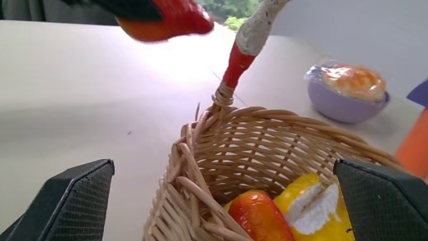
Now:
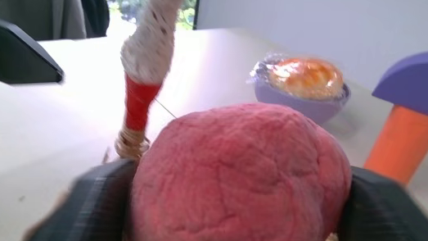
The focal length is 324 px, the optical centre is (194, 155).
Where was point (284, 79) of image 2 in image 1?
[335, 79]
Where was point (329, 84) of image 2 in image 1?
[372, 87]
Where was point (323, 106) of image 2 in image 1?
[365, 106]
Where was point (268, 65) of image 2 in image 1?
[322, 68]
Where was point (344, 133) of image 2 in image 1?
[381, 133]
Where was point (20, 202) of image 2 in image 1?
[128, 132]
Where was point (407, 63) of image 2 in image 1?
out of view
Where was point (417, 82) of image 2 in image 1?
out of view
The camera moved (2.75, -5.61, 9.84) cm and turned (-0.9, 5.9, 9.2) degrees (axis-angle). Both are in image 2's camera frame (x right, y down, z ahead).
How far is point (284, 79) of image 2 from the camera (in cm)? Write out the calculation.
Match in image 1: (335, 79)
Lens distortion: small
With the camera's turn undone = (335, 79) rotated by (0.9, -5.9, -9.2) degrees = (284, 58)
Shift in y = 58 − 79 = -21 px
Pixels from centre = 58 − 155 = -97 px
Depth = (focal length × move down − pixels from centre × move ahead) ÷ shift = (324 × (-5.61) − (-97) × 9.84) ÷ (-21) = (-1817.64 − (-954.48)) ÷ (-21) = -863.16 ÷ (-21) = 41.1 cm
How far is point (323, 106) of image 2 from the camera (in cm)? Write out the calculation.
Match in image 1: (365, 106)
Lens distortion: small
With the camera's turn undone = (365, 106) rotated by (0.9, -5.9, -9.2) degrees = (315, 80)
Shift in y = 80 − 106 = -26 px
Pixels from centre = 80 − 155 = -75 px
Depth = (focal length × move down − pixels from centre × move ahead) ÷ shift = (324 × (-5.61) − (-75) × 9.84) ÷ (-26) = (-1817.64 − (-738)) ÷ (-26) = -1079.64 ÷ (-26) = 41.5 cm
